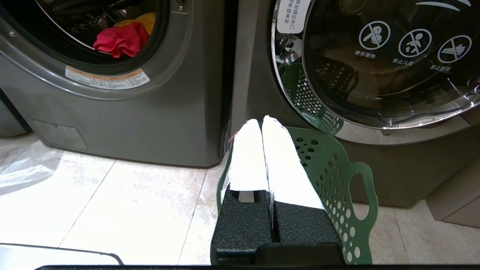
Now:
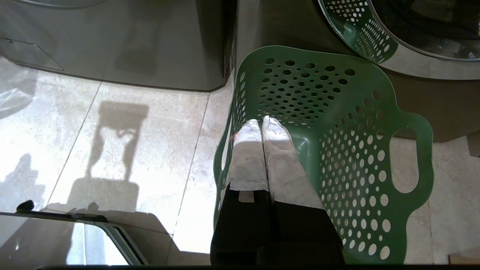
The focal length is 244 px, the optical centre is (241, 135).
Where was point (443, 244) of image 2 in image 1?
out of view
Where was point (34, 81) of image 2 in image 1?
[58, 159]
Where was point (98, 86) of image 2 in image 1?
[112, 163]
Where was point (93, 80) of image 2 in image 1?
[109, 159]
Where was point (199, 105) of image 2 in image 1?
[198, 179]
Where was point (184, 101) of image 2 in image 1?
[185, 176]
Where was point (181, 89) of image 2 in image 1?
[183, 166]
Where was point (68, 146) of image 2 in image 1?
[77, 213]
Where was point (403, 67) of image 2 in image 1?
[349, 136]
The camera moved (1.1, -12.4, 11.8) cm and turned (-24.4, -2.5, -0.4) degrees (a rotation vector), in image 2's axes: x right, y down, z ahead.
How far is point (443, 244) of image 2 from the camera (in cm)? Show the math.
Match in image 1: out of view, so can't triangulate
Depth ≈ 62.9 cm
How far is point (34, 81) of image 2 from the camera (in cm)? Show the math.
Match in image 1: (58, 159)
Lens distortion: small
With the camera's turn undone = (58, 159) rotated by (24.4, 2.5, 0.4) degrees = (66, 52)
Disparity in x = 66 − 34 = 32 px
Pixels from centre = 66 − 241 = -175 px
Depth = (focal length × move right − pixels from centre × move ahead) ÷ disparity = (244 × 1.1 − (-175) × 11.8) ÷ 32 = (268.4 − (-2065)) ÷ 32 = 2333.4 ÷ 32 = 72.9 cm
